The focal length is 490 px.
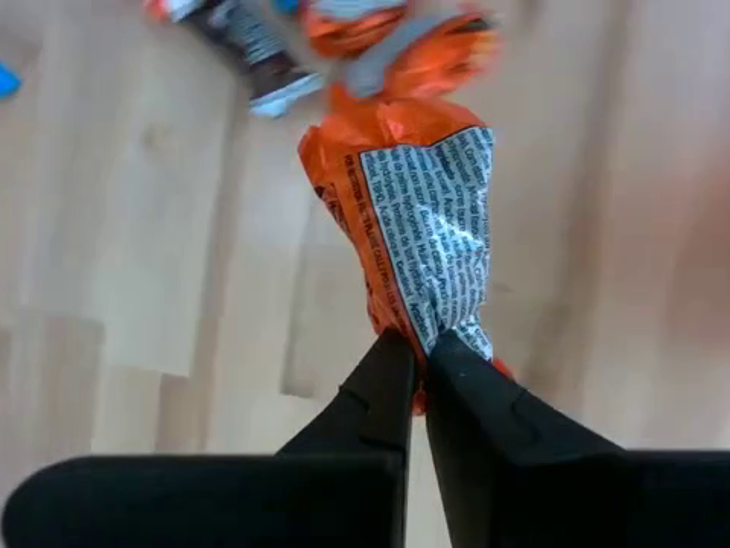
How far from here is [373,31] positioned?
0.208 meters

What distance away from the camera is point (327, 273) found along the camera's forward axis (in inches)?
9.14

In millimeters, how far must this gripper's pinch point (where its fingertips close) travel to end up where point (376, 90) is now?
138

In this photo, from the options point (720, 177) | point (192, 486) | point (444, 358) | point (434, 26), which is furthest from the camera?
point (720, 177)

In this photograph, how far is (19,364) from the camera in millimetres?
239

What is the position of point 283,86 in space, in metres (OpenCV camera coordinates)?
(-0.034, -0.079, 0.207)

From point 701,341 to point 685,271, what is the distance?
0.116 feet

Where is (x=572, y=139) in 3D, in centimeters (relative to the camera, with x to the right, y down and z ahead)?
(9.6, -6.2, 22.4)

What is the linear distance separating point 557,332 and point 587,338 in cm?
1.5

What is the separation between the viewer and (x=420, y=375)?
93 mm

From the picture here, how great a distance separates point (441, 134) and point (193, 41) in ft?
0.544

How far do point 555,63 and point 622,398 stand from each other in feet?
0.530

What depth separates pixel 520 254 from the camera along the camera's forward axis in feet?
0.753

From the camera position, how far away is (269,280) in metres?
0.233

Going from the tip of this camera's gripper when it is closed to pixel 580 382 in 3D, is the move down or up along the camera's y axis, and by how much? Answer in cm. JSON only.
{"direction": "down", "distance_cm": 3.5}

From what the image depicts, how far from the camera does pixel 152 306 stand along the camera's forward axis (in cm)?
23.5

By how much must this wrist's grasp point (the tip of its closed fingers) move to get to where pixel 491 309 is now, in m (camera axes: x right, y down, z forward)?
(0.046, -0.001, 0.124)

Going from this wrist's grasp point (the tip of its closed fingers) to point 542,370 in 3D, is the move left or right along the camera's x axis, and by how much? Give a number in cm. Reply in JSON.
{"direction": "right", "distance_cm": 7.1}

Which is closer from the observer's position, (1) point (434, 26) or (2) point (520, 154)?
(1) point (434, 26)

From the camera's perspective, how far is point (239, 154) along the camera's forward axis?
0.227m

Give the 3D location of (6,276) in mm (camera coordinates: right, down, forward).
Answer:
(-168, 1, 235)

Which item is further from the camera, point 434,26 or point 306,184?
point 306,184

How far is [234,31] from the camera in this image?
0.205 meters

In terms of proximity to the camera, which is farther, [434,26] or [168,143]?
[168,143]

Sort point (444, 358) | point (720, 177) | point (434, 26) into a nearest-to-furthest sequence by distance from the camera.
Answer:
point (444, 358), point (434, 26), point (720, 177)

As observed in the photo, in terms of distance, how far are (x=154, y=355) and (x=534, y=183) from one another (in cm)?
19.6

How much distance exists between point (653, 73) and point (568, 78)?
4.0 centimetres
